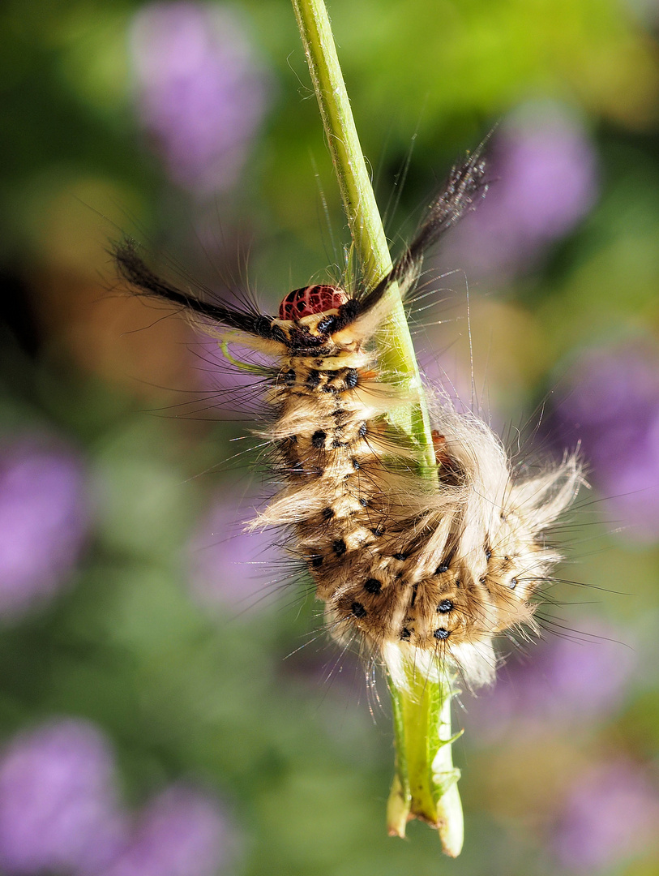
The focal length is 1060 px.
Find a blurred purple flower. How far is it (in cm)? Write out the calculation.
Pixel: (528, 192)
Edge pixels: (481, 274), (571, 115)
Size in pixels = √((571 - 481)² + (274 - 115)²) = 183 px
Actual size ≈ 2.5 cm
Distance from the camera = focal length · actual size / size in pixels = 1060 · 2.5 / 183 = 14.5 cm
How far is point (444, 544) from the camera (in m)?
0.063
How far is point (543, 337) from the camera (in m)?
0.160
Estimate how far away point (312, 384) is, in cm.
6.2
